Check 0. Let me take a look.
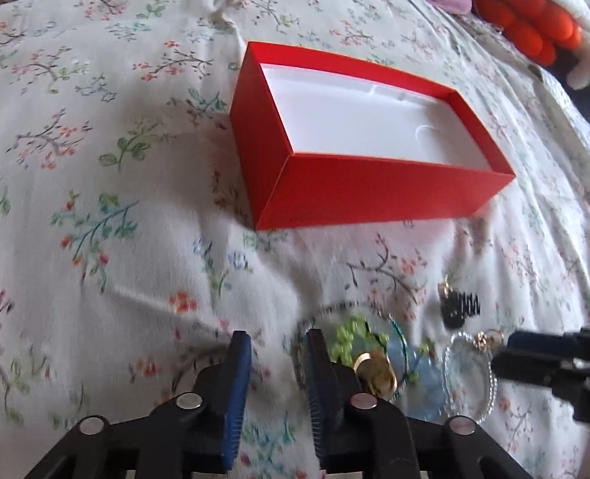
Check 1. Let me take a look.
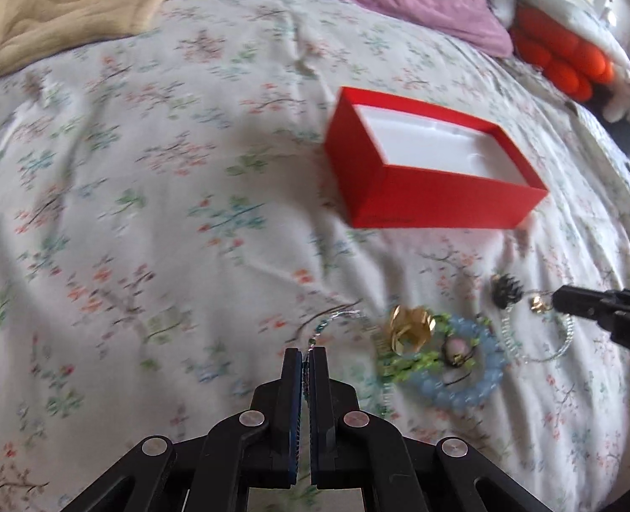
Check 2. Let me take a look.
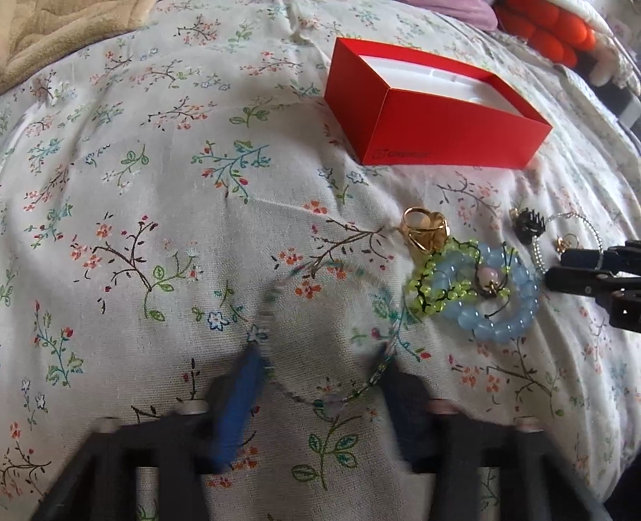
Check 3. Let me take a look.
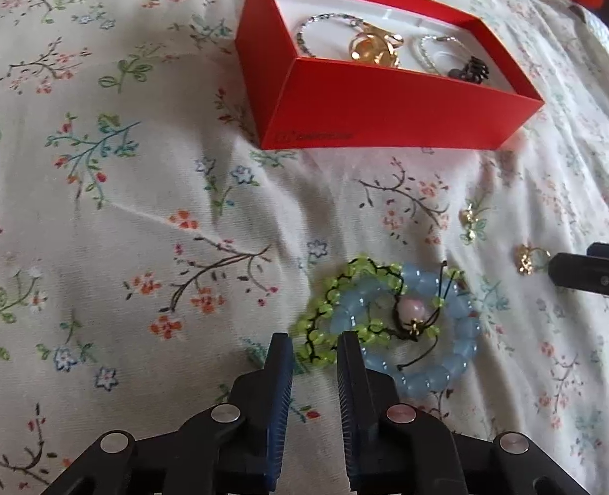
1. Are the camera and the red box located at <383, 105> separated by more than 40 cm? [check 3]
no
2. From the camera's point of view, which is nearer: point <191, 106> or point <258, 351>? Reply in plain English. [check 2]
Pretty sure it's point <258, 351>.
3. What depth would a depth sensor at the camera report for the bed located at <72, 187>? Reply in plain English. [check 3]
12.8 cm, roughly.
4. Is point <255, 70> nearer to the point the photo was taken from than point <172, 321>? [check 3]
no
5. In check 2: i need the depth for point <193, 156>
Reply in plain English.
About 15.5 cm from the camera.
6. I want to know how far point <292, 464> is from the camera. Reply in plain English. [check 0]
About 11.2 cm from the camera.
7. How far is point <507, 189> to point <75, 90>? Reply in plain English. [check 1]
They're about 45.8 cm apart.
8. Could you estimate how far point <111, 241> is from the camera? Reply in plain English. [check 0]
It's roughly 12.9 cm from the lens.
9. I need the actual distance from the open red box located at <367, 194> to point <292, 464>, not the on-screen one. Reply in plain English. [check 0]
About 13.3 cm.
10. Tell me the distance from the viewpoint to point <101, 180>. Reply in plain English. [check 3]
Estimated at 13.3 cm.
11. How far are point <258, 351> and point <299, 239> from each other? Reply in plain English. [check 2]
Roughly 5.6 cm.
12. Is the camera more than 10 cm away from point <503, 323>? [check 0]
yes
